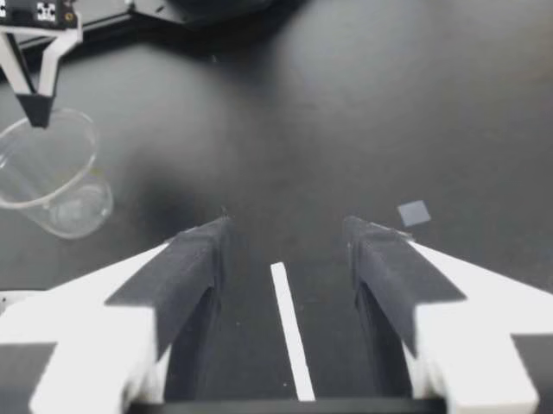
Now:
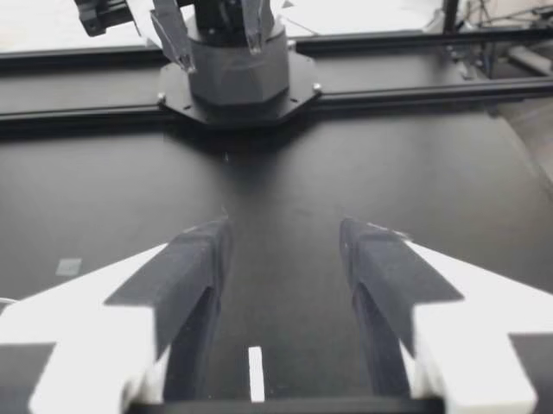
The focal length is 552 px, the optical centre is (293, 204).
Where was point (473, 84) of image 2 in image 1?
out of view
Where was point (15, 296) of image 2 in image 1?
[21, 252]
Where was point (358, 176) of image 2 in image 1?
[363, 52]
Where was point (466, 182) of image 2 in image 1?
[488, 36]
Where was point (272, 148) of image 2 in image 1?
[263, 38]
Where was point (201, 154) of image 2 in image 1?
[187, 60]
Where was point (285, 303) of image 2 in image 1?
[302, 212]
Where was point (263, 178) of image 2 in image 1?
[258, 74]
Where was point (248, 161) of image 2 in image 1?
[239, 58]
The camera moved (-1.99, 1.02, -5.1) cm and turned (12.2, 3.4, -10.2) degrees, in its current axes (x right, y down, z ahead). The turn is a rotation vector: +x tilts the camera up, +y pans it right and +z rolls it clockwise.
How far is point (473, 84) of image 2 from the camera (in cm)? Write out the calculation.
In image 1: out of view, so can't triangulate
Estimated depth ≈ 68.8 cm
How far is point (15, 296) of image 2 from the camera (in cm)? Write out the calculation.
In image 1: (21, 252)
Lens distortion: small
With the camera's turn undone = (21, 252) rotated by (-12.2, -3.4, 10.2) degrees = (-46, 321)
Disparity in x = -46 − 15 = -61 px
Pixels from centre = -46 − 293 = -339 px
Depth = (focal length × move right − pixels from centre × move ahead) / disparity = (552 × (-1.99) − (-339) × (-5.1)) / (-61) = (-1098.48 − 1728.9) / (-61) = -2827.38 / (-61) = 46.4 cm
